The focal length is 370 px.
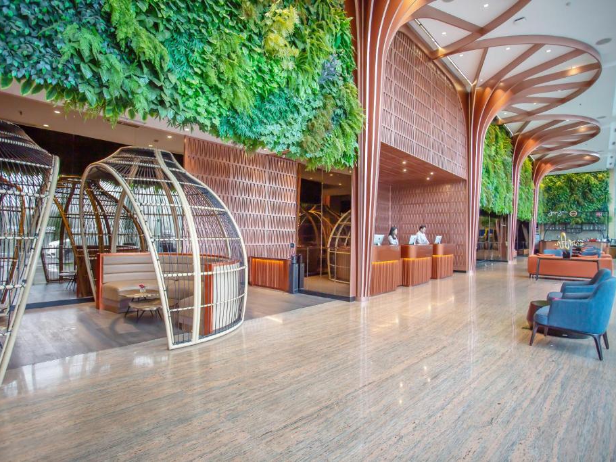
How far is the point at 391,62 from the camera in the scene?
9643mm

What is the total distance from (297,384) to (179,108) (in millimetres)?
3570

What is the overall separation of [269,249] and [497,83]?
10343 mm

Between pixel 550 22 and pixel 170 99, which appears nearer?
pixel 170 99

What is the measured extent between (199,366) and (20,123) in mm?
7447

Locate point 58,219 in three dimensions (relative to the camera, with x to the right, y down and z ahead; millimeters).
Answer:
(-6692, -309, 9625)

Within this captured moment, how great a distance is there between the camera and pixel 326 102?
7.10 m

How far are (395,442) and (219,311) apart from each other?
3.32 meters

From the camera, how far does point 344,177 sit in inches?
339

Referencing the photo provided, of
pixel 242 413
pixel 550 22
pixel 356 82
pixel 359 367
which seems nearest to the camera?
pixel 242 413

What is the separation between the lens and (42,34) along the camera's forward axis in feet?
11.4

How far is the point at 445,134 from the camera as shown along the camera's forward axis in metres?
12.8

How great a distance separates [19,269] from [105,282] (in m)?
3.56

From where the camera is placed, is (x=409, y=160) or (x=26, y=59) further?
(x=409, y=160)

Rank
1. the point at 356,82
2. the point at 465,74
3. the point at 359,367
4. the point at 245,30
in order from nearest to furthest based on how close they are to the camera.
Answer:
the point at 359,367 → the point at 245,30 → the point at 356,82 → the point at 465,74

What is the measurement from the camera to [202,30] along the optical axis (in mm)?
4736

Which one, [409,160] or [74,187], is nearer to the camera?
[74,187]

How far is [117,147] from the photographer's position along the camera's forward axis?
381 inches

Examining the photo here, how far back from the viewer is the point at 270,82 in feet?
18.8

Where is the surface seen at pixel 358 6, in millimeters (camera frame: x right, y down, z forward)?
(1053, -4755, 7822)

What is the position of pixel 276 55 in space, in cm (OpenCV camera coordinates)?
(-49, -273, 569)

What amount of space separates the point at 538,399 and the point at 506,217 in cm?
1965

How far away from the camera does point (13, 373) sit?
12.2 ft
